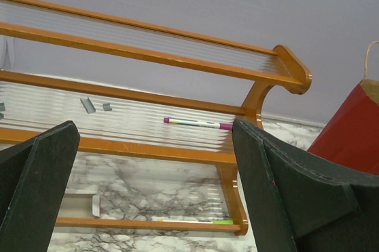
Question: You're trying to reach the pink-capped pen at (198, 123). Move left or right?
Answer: right

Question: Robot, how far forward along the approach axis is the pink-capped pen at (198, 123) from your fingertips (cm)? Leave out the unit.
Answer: 16.8

